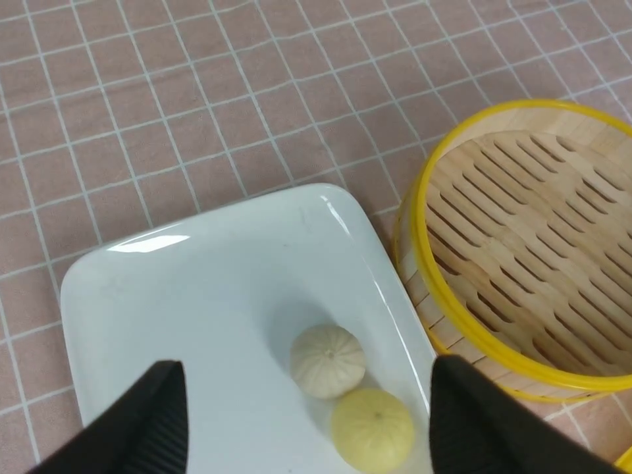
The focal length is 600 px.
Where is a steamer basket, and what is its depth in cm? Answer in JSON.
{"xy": [544, 229], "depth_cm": 46.8}
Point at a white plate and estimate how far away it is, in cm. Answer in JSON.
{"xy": [202, 293], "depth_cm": 45.0}
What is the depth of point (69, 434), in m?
0.409
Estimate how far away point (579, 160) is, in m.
0.496
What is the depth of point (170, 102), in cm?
52.2
